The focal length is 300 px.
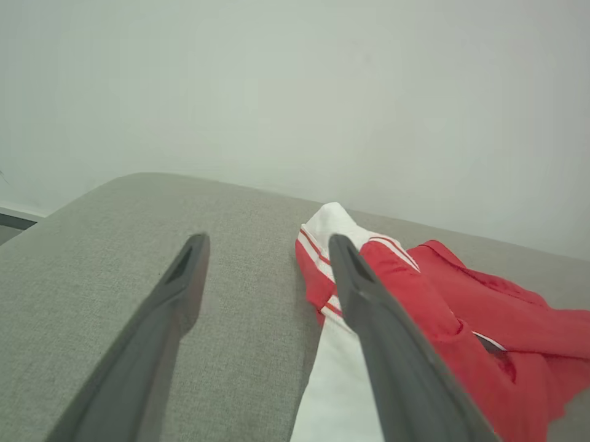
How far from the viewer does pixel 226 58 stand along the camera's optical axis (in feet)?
1.864

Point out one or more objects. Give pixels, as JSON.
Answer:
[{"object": "garment", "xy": [455, 306]}]

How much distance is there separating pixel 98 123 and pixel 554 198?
3.360ft

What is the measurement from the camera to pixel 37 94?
591 mm

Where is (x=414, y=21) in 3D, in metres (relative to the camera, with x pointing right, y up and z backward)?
(0.214, 0.358, -0.548)

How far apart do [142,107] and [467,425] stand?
71.7cm

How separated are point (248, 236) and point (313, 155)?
13.85 inches

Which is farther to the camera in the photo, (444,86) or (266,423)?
(444,86)

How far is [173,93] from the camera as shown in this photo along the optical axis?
596 mm

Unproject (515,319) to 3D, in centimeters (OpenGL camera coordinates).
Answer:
(19.1, -8.6, -28.3)

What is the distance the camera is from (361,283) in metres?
0.085

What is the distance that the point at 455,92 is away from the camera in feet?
1.976

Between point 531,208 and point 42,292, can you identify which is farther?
point 531,208

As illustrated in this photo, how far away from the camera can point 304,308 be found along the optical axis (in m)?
0.277

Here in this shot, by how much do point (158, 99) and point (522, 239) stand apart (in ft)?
2.883

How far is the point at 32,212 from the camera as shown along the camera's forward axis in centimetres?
72.7

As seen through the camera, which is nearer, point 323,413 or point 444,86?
point 323,413

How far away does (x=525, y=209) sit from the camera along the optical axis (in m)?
0.711
